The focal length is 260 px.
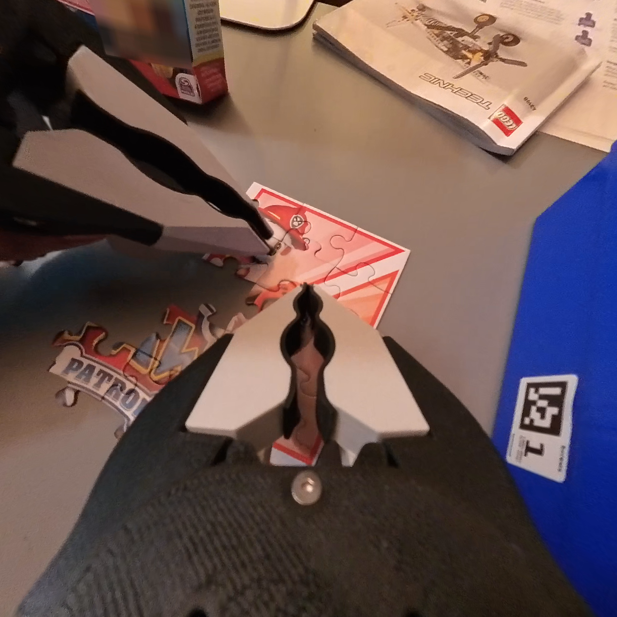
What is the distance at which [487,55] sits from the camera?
20.6 cm

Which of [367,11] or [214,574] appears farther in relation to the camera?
[367,11]

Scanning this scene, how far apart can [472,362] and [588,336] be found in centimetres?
5.3

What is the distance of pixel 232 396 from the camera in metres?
0.07

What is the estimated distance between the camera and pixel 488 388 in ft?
0.47

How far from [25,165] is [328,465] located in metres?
0.17

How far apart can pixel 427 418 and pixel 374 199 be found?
0.505ft

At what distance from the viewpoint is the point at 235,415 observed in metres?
0.07

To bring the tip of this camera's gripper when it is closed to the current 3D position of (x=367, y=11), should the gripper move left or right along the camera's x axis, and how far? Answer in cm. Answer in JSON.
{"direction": "right", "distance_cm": 5.1}

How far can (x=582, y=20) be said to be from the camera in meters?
0.23

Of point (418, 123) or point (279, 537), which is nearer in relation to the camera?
point (279, 537)

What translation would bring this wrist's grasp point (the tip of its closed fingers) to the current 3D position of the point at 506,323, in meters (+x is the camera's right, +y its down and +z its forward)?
(0.118, 0.023, 0.002)

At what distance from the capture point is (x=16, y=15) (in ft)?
0.27

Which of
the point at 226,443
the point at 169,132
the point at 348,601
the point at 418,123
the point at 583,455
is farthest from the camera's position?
the point at 418,123

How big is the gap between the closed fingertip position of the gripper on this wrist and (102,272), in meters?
0.13

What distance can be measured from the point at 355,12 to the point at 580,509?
0.35 meters

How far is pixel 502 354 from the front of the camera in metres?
0.15

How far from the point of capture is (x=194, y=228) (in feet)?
0.36

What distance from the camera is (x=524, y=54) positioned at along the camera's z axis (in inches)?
7.99

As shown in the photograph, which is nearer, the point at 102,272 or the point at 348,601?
the point at 348,601

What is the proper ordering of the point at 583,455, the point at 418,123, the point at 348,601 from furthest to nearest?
the point at 418,123 > the point at 583,455 > the point at 348,601

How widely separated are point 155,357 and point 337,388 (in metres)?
0.12

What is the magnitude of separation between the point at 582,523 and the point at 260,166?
0.23 metres

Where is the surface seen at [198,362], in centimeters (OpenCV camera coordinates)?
(-3.5, 1.7, 8.3)

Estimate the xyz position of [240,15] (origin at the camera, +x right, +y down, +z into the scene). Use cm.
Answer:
(-6.0, -25.9, 22.9)

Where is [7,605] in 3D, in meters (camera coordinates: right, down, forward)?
(-0.135, 0.133, 0.116)

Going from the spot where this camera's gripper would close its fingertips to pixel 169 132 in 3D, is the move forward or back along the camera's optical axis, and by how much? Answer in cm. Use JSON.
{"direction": "back", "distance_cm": 3.8}
